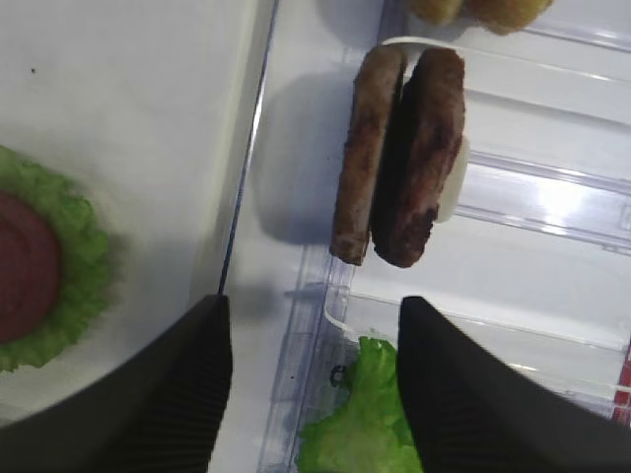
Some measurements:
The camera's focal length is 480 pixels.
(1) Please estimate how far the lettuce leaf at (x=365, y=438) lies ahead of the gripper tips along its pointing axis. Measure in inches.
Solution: Around 2.2 inches
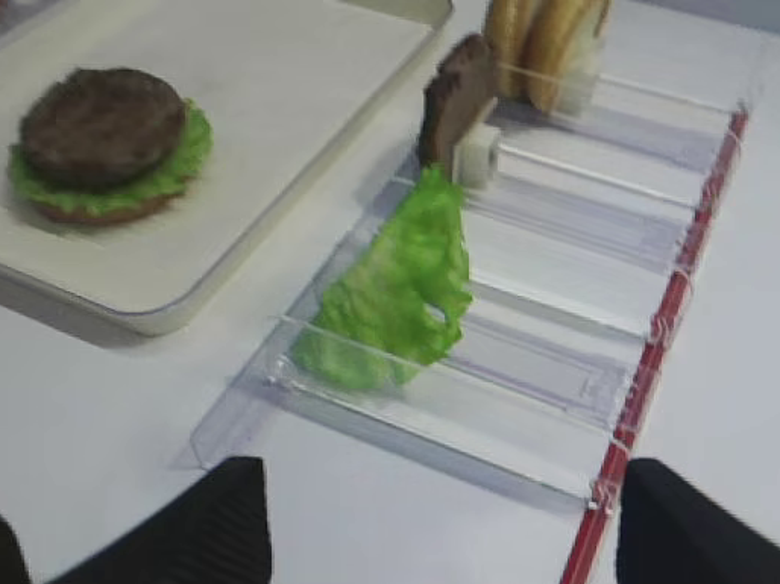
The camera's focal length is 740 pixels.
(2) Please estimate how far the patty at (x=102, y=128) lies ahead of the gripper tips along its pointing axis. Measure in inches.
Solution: Around 13.2 inches
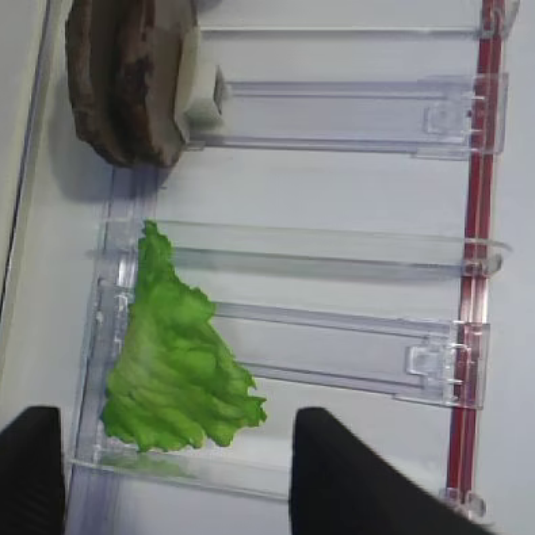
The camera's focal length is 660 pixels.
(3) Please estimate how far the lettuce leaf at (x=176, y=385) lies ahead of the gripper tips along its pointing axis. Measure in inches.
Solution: Around 5.4 inches
